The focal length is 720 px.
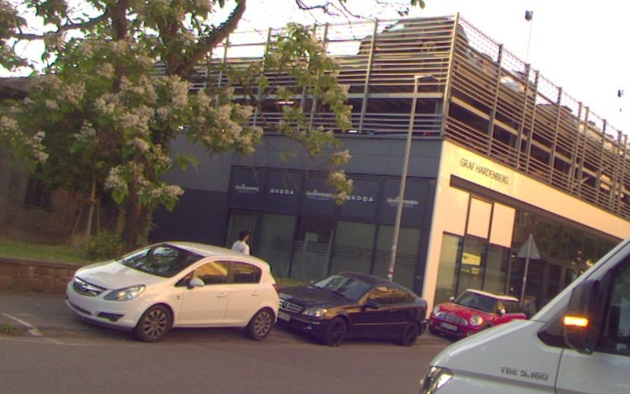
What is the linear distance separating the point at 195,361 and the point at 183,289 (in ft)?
6.47

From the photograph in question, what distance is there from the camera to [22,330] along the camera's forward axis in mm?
10631

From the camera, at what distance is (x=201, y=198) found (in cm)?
2957

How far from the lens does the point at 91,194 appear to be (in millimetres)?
27013

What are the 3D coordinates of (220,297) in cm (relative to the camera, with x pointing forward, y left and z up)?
(1256, 160, -168)

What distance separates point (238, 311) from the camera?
12.9m

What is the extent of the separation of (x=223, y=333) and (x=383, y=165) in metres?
12.1

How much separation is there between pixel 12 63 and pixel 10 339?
12.5 feet

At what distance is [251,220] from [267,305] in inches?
692

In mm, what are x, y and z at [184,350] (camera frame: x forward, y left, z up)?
(11326, 2013, -2316)

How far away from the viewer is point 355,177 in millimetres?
25025

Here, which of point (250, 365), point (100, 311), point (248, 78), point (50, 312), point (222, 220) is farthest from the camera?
point (222, 220)

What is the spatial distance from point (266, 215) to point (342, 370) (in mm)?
20401

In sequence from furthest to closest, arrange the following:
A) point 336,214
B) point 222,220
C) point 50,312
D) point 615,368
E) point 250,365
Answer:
point 222,220, point 336,214, point 50,312, point 250,365, point 615,368

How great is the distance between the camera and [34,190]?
3284 centimetres

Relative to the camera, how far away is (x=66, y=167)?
24.3 metres

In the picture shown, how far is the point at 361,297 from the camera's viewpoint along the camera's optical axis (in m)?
15.7

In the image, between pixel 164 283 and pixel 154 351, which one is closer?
pixel 154 351

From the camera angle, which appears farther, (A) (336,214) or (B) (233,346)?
(A) (336,214)

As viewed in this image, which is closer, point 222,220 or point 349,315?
point 349,315

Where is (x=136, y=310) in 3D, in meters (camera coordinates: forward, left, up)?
(11.26, 2.71, -1.69)

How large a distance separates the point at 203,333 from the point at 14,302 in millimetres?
3216

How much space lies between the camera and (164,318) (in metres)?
11.7
